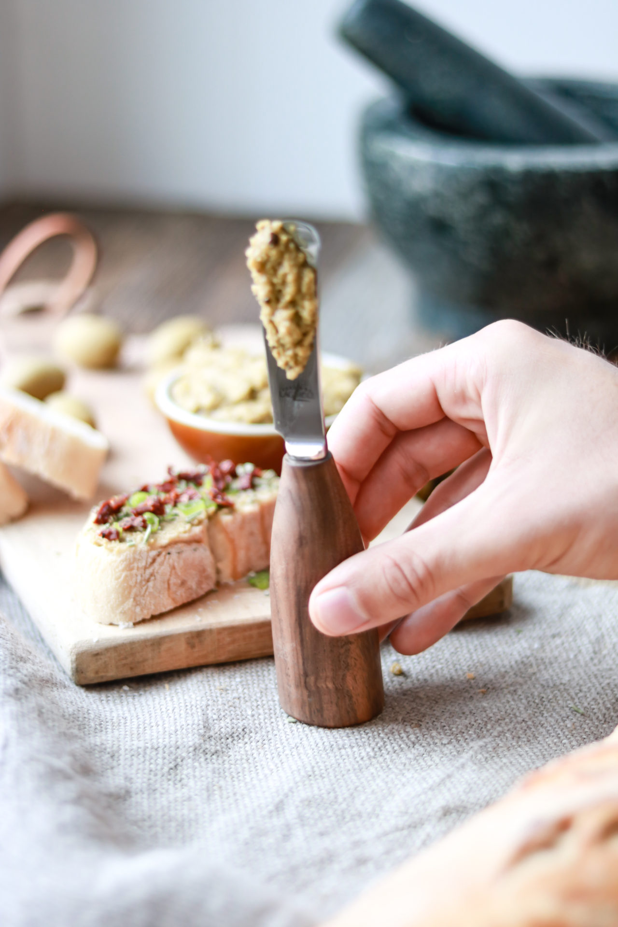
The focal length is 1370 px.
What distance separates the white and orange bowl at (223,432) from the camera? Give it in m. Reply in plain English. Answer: 0.532 meters.
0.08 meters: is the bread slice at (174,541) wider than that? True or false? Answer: false
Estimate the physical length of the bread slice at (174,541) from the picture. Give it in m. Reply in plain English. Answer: Maybe 0.075 meters.
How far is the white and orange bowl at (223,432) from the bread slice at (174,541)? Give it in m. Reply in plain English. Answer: Approximately 0.087 meters.
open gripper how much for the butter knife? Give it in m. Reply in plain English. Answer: Somewhere near 0.026 meters.
